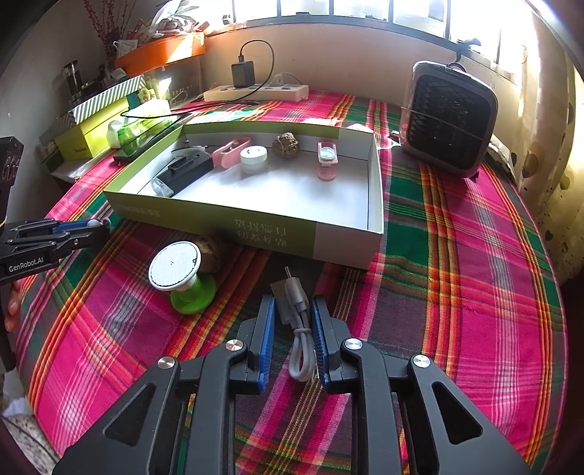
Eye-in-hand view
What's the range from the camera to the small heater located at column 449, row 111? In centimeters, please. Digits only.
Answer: 16.9
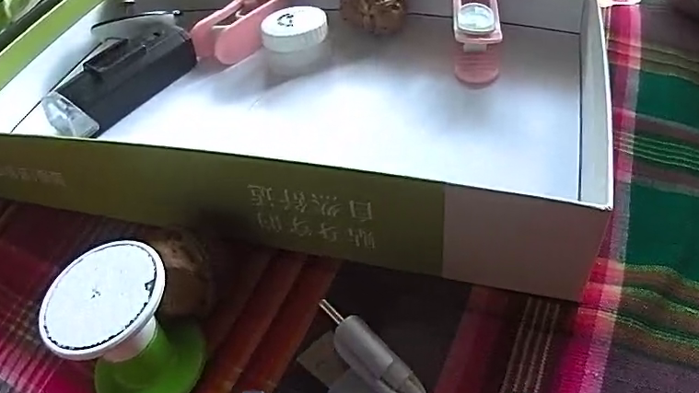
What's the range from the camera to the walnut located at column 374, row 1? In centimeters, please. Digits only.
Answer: 21.1
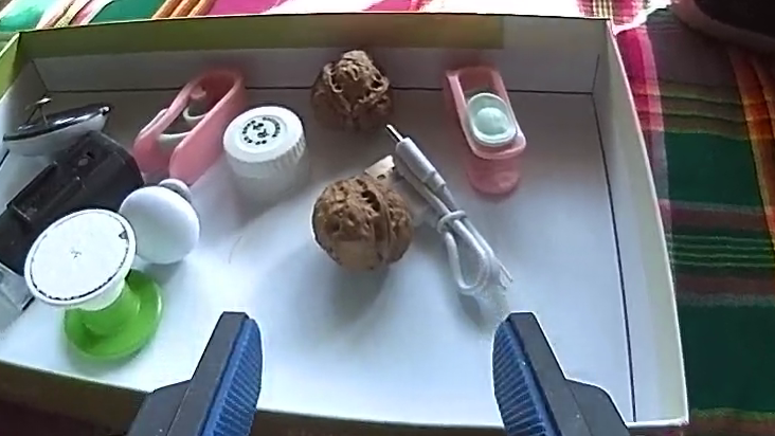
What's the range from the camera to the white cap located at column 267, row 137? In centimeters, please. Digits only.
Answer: 21.1
